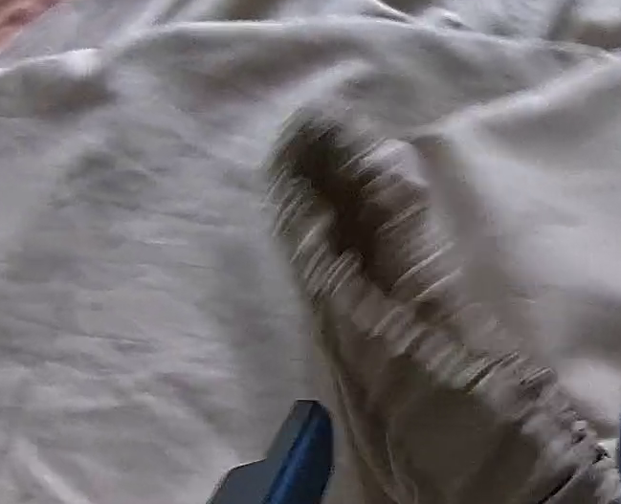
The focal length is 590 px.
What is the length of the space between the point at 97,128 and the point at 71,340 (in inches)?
3.49

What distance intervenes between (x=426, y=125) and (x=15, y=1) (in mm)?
320

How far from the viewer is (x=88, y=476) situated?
0.172 metres

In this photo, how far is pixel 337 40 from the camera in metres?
0.223

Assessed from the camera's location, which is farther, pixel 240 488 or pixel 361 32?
pixel 361 32

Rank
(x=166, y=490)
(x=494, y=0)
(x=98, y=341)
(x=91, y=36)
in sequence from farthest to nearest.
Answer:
(x=91, y=36) → (x=494, y=0) → (x=98, y=341) → (x=166, y=490)

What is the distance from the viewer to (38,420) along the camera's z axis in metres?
0.186

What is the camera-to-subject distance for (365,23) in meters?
0.223

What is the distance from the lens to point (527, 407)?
0.312 feet

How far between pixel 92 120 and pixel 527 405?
21.1 cm

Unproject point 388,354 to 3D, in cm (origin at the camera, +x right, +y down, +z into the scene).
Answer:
(1.4, 1.9, 10.9)

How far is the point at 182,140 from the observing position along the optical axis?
0.223 metres

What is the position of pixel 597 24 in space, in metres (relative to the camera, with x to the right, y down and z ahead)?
(0.117, -0.099, 0.216)

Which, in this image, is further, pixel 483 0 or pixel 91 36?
pixel 91 36

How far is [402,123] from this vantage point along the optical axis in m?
0.204

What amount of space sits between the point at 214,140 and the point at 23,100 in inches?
4.73

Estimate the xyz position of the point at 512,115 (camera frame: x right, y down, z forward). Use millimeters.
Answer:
(70, -49, 197)

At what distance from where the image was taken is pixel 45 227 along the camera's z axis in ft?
0.723

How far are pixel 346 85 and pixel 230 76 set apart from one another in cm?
4.9

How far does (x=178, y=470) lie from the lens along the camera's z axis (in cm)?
16.7

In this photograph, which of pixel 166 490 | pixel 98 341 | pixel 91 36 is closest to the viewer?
pixel 166 490

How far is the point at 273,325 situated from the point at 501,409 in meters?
0.096

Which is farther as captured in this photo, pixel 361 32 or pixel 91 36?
pixel 91 36
